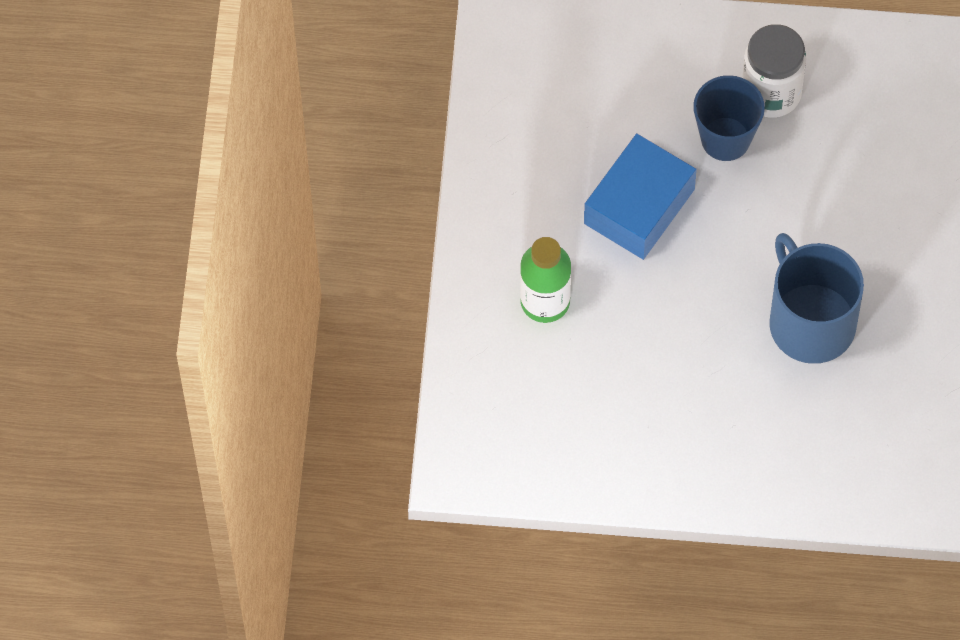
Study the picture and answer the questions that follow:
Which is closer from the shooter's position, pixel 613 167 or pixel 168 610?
pixel 613 167

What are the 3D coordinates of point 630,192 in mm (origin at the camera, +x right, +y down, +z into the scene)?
(157, -133, 4478)

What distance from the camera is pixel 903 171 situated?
4543 mm

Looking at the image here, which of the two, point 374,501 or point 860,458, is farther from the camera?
point 374,501

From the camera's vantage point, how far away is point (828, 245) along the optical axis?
439.7 cm

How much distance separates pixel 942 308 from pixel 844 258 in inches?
5.65

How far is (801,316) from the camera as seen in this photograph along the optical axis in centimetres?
447.2

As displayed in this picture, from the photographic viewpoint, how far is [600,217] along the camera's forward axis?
14.695ft

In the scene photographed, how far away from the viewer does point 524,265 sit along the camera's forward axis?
4.40 meters

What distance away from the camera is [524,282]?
4411mm

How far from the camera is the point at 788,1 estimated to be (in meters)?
5.64

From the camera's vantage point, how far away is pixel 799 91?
454.1cm

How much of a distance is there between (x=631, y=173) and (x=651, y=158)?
2.7 centimetres

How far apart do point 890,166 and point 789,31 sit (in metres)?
0.18

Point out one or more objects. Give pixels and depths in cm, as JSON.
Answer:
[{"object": "box", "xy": [639, 196], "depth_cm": 447.6}, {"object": "bottle", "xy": [545, 281], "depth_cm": 439.0}]

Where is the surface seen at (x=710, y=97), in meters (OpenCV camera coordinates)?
(0.243, -0.235, 4.525)

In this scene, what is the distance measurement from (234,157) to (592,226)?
1.482ft
